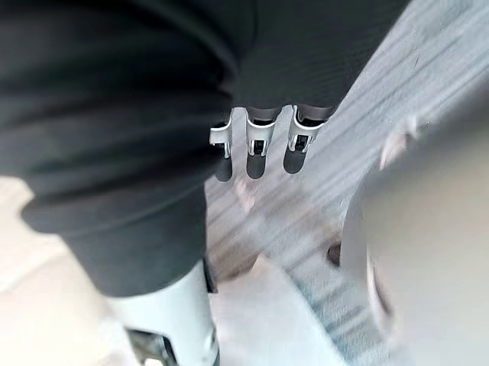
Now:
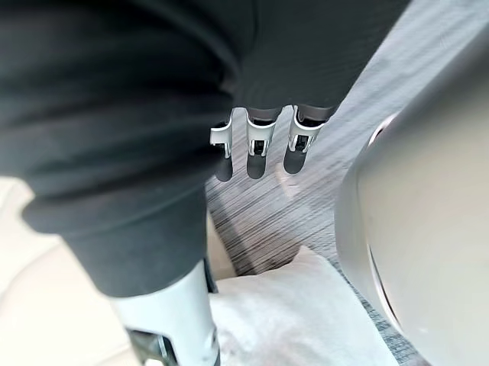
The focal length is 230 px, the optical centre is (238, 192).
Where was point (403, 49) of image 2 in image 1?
hidden
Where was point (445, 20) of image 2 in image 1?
hidden
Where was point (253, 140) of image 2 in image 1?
on the gripper
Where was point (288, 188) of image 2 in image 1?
[244, 202]
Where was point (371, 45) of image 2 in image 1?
on the gripper
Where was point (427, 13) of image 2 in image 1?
hidden
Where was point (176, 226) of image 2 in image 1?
on the gripper
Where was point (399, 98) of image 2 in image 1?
hidden
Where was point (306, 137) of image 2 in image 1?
on the gripper
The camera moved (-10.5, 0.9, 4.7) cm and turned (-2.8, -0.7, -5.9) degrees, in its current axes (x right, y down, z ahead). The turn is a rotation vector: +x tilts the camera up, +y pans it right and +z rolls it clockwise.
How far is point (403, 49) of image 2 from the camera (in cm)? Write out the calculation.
In image 1: hidden, so can't triangulate
Estimated depth ~ 53.2 cm
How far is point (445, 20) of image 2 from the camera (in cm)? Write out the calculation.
In image 1: hidden, so can't triangulate
Estimated depth ~ 50.5 cm
